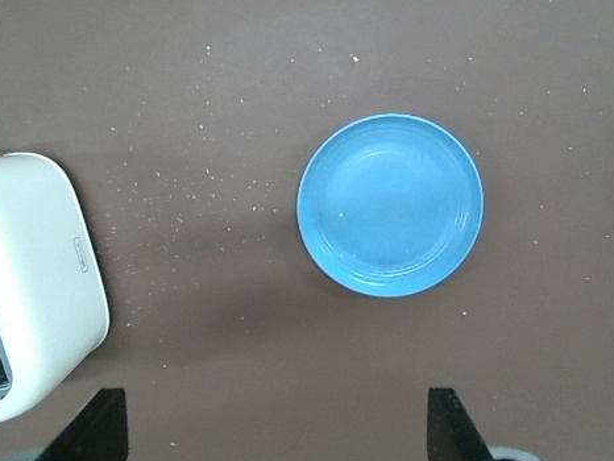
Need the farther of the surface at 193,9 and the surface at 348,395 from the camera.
the surface at 348,395

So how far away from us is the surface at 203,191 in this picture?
~55.9 cm

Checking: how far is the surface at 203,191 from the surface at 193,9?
~19.1 cm

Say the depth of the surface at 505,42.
~52.8 cm

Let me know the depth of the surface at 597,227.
~57.2 cm

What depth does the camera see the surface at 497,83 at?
~53.7 cm

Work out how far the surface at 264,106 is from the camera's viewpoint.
~54.0 cm

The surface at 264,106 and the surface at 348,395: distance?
~35.0 cm

